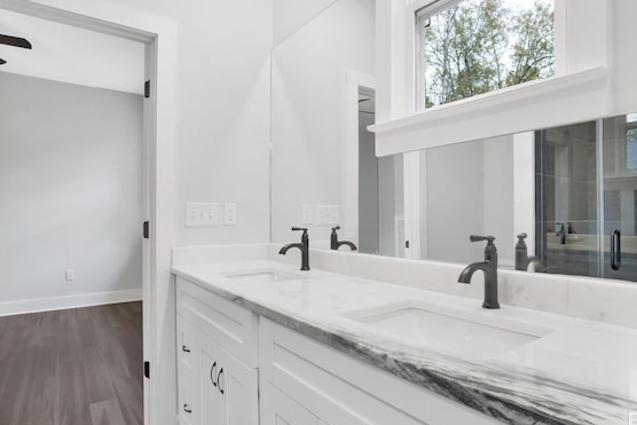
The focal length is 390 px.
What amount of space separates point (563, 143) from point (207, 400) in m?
1.52

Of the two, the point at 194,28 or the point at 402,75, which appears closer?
the point at 402,75

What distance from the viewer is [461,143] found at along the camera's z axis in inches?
49.4

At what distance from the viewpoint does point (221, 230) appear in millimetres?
2161

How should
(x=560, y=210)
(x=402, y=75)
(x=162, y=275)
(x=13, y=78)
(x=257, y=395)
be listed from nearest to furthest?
(x=560, y=210) < (x=257, y=395) < (x=402, y=75) < (x=162, y=275) < (x=13, y=78)

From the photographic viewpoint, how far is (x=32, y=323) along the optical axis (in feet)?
13.2

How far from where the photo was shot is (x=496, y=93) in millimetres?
1121

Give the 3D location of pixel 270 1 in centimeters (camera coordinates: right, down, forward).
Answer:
(-28, -126, 237)

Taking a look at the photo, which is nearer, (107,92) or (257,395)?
(257,395)

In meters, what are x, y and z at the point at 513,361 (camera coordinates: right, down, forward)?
(0.33, 0.25, 0.63)

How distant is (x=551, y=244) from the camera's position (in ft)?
3.30

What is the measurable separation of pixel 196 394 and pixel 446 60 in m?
1.65

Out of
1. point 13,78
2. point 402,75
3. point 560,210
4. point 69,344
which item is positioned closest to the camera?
point 560,210

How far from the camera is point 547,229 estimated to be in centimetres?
102

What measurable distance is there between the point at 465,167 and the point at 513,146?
17 centimetres

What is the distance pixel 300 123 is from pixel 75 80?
3711 mm

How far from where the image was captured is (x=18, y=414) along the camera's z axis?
221 centimetres

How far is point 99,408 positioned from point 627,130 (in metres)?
2.74

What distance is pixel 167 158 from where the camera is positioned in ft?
6.50

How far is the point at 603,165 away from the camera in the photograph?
89 centimetres

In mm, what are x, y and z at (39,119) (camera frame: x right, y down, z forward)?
(-3070, -1023, 4499)

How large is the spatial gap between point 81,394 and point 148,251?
1.17 m

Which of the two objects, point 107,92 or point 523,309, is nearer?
point 523,309
